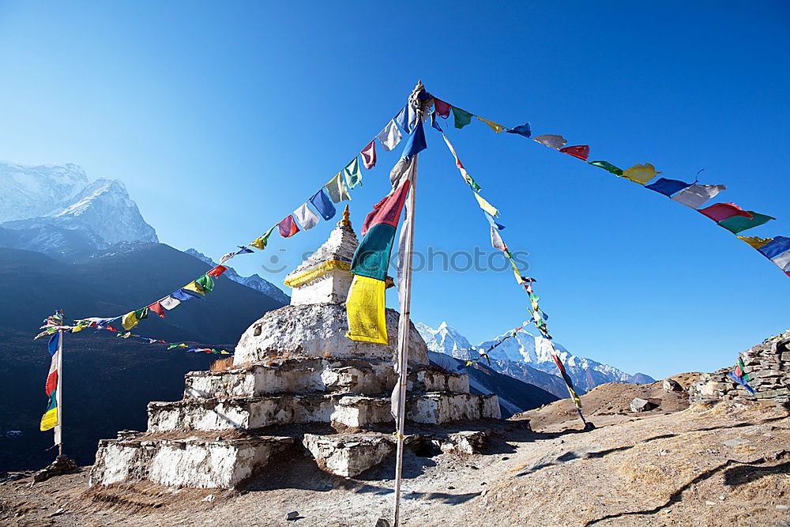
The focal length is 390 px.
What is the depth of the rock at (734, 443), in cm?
515.6
